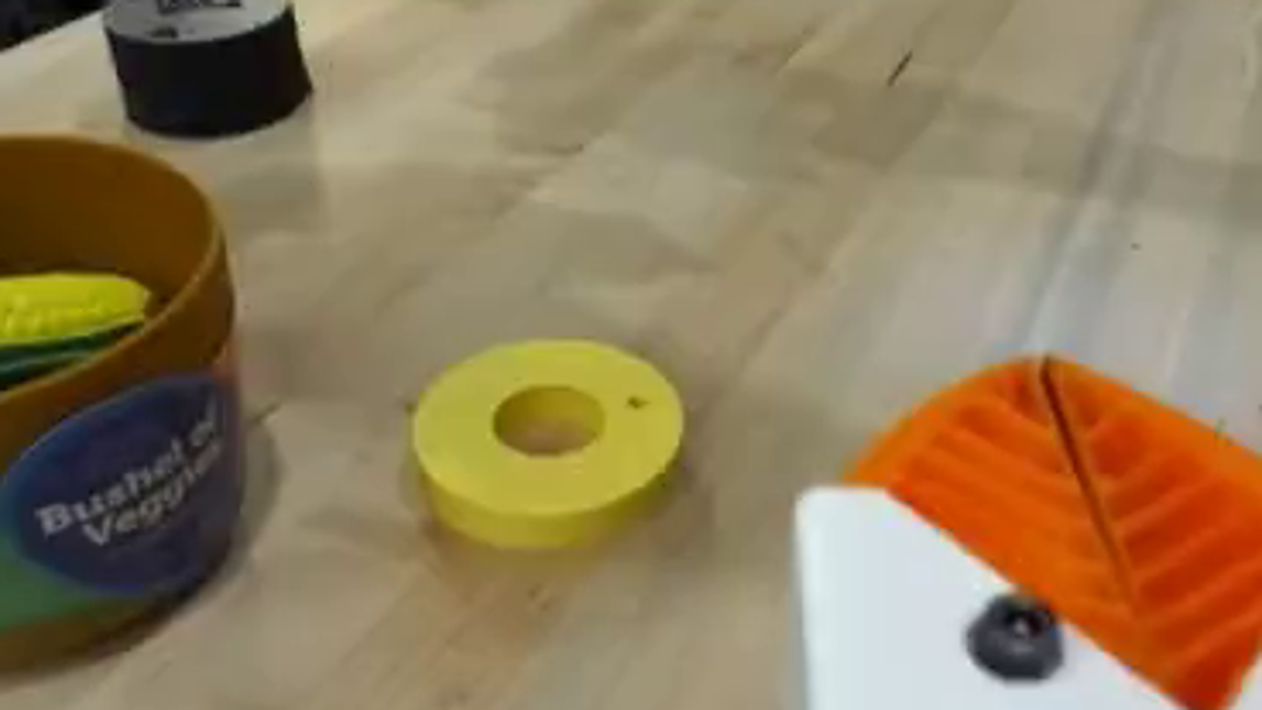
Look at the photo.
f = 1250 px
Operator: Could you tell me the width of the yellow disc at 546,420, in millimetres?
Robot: 86mm
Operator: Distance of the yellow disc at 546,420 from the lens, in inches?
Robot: 16.9in
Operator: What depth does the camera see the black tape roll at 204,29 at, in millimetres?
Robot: 579mm
